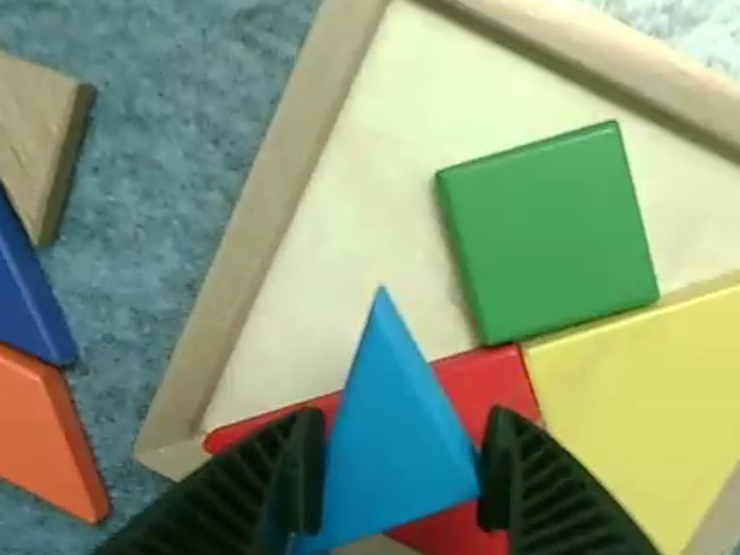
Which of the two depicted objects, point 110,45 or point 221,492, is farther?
point 110,45

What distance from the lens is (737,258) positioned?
14.8 centimetres

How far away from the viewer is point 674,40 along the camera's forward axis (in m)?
0.145

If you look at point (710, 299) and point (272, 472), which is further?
point (710, 299)

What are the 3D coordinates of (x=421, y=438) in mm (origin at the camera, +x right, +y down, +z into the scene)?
(7, 23, 110)

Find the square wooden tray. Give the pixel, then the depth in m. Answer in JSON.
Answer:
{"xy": [298, 134], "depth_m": 0.146}

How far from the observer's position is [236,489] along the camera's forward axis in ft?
0.335

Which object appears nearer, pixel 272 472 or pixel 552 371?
pixel 272 472

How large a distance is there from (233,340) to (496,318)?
5.3 cm

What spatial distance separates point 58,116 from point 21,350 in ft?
0.164

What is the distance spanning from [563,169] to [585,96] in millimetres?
16

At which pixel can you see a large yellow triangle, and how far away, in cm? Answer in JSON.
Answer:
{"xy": [687, 391], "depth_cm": 14.7}

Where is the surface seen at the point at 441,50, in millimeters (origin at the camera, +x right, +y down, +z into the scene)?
(14, -43, 146)

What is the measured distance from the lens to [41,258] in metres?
0.163

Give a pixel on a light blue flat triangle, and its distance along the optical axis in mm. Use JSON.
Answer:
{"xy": [387, 408], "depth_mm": 111}

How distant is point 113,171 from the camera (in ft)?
0.521

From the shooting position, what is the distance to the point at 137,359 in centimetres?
16.6

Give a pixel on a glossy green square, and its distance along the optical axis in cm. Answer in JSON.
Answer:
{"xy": [546, 231], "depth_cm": 14.2}

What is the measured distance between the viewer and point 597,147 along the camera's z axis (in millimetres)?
139

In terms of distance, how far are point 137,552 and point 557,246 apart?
0.293 ft

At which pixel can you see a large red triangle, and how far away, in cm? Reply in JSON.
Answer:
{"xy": [496, 376], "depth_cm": 14.8}

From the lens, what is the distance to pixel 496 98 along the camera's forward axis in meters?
0.147
